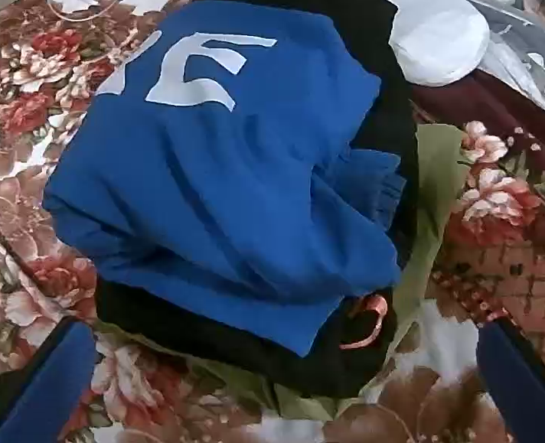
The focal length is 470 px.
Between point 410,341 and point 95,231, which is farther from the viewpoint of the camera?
point 410,341

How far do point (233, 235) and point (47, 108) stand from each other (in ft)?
2.40

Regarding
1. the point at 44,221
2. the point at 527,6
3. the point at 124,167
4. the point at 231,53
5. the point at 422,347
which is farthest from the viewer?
the point at 44,221

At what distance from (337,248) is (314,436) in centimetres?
23.5

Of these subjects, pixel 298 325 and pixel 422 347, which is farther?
pixel 422 347

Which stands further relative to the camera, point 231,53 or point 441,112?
point 441,112

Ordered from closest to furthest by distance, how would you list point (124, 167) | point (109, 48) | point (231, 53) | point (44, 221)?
point (124, 167)
point (231, 53)
point (44, 221)
point (109, 48)

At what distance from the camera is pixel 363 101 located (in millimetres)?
330

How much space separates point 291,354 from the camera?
32.5 centimetres

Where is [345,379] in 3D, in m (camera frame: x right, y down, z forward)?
(0.057, 0.125, 0.353)

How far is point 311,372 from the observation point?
327 mm

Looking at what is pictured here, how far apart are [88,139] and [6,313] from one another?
416 mm

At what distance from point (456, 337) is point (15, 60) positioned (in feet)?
3.40

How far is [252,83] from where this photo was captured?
32.2 cm

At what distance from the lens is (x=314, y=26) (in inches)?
13.15

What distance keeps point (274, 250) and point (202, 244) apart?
0.05 metres

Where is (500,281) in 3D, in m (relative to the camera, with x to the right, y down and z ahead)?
(0.213, 0.059, 0.401)

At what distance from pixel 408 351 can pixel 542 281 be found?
0.14 metres

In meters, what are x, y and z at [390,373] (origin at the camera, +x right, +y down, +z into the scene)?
(0.107, 0.141, 0.407)

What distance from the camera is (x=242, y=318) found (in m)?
0.32

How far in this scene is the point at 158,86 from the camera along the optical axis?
32.5 centimetres

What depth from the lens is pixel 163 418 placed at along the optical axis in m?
0.45

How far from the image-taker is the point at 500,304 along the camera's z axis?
0.39 meters
